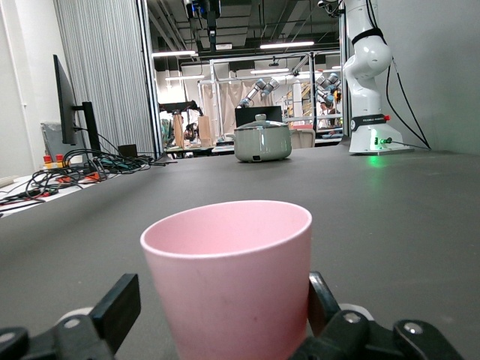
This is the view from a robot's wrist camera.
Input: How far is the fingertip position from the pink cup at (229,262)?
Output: Approximately 6.8 centimeters.
